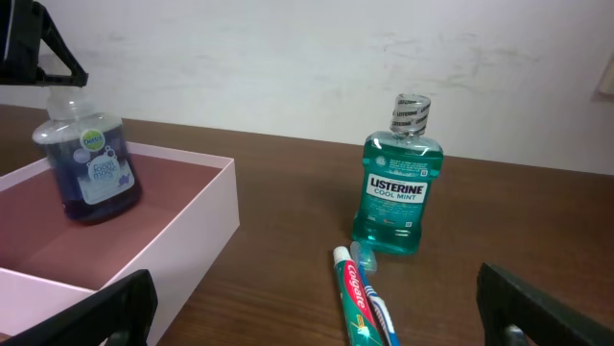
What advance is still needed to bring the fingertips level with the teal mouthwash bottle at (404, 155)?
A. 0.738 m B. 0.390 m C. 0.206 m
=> C
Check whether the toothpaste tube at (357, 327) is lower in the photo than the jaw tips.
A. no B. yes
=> B
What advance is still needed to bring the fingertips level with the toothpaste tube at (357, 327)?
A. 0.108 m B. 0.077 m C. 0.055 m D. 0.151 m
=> A
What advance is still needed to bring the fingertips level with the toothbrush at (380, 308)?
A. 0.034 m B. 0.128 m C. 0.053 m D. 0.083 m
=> B
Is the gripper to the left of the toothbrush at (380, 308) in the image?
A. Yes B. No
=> A
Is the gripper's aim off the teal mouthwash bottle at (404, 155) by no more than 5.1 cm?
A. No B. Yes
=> A
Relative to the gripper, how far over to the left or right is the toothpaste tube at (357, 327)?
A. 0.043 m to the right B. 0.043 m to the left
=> A
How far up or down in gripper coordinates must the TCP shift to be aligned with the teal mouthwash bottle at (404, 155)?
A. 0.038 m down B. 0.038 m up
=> A
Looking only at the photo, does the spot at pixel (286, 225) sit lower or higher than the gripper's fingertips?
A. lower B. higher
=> B
